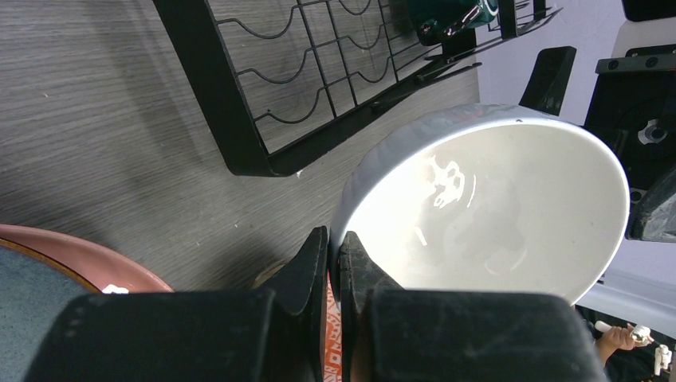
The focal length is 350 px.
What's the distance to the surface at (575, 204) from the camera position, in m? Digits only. 0.143
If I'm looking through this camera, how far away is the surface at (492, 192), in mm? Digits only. 161
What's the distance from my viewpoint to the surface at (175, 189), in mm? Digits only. 243
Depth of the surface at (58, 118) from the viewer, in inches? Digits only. 7.5
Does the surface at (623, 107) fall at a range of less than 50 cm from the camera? yes
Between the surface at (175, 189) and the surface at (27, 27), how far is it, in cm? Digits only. 11.7
